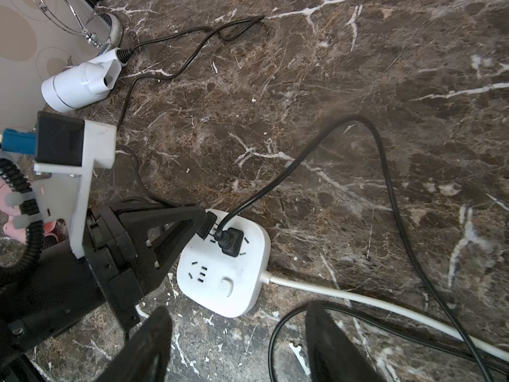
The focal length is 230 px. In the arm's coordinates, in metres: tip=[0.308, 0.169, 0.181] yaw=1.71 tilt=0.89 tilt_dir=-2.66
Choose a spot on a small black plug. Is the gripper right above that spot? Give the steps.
Small black plug: at (229, 238)
Spot straight below the gripper: (298, 296)
Offset right in the picture ~ -0.061 m
Offset up in the picture ~ 0.052 m
Picture right, in the arm's axes = (cos(yaw), sin(yaw)) = (cos(1.71), sin(1.71)) = (-0.139, 0.990)
Picture up, in the arm's axes = (-sin(yaw), cos(yaw)) = (-0.990, -0.139)
Move = offset right * picture right + offset up * picture up = -0.061 * (-0.139, 0.990) + 0.052 * (-0.990, -0.139) = (-0.043, -0.068) m
New position = tip + move = (0.308, 0.169) + (-0.043, -0.068) = (0.265, 0.101) m
Distance to move = sqrt((-0.043)**2 + (-0.068)**2) = 0.080 m
Lined up (within 0.02 m)? 0.080 >= 0.02, so no
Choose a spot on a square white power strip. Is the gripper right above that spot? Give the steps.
Square white power strip: at (218, 279)
Spot straight below the gripper: (298, 296)
Offset right in the picture ~ -0.079 m
Offset up in the picture ~ 0.014 m
Picture right, in the arm's axes = (cos(yaw), sin(yaw)) = (cos(1.71), sin(1.71)) = (-0.139, 0.990)
Picture up, in the arm's axes = (-sin(yaw), cos(yaw)) = (-0.990, -0.139)
Move = offset right * picture right + offset up * picture up = -0.079 * (-0.139, 0.990) + 0.014 * (-0.990, -0.139) = (-0.003, -0.080) m
New position = tip + move = (0.308, 0.169) + (-0.003, -0.080) = (0.305, 0.089) m
Distance to move = sqrt((-0.003)**2 + (-0.080)**2) = 0.080 m
Lined up (within 0.02 m)? 0.080 >= 0.02, so no
